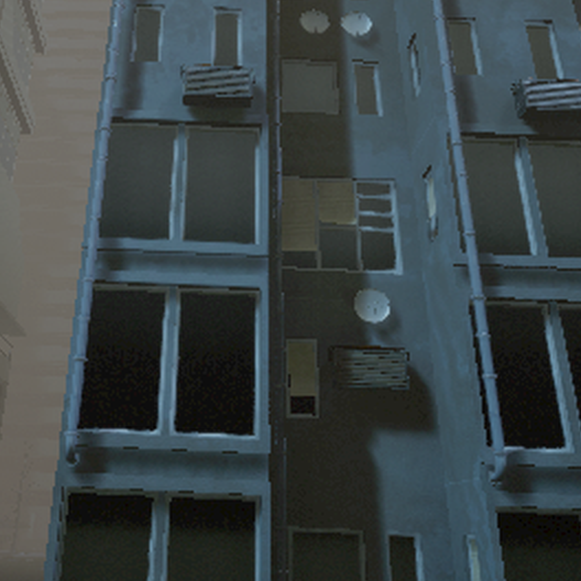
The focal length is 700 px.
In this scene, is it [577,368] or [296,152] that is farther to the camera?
[296,152]

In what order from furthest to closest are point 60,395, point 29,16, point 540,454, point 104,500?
point 60,395
point 29,16
point 540,454
point 104,500

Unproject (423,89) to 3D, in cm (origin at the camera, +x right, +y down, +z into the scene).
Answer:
(245, -386, 1337)

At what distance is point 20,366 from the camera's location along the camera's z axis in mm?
71339

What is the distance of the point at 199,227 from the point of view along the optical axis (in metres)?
11.6

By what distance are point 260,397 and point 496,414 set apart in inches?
132

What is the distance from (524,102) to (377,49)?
362 cm

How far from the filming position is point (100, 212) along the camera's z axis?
10965 mm

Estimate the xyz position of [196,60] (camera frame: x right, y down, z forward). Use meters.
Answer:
(-1.76, -4.28, 12.47)

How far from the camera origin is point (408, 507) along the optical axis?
12182 mm

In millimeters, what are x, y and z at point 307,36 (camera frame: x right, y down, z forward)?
(317, -5523, 14771)

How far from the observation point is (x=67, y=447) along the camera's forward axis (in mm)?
9855

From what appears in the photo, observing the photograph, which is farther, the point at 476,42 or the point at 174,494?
the point at 476,42

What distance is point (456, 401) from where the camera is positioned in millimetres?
11851

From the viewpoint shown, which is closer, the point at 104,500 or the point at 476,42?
the point at 104,500

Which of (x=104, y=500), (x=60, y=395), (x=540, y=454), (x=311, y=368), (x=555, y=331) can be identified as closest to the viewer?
(x=104, y=500)

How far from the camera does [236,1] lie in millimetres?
13007

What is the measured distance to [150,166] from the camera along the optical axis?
1185cm

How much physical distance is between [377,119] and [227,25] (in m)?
3.62

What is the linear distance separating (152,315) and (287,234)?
3.45m

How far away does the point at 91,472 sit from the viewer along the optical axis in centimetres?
1014

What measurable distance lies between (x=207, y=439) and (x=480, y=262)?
5160 millimetres

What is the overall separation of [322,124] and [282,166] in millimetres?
1289
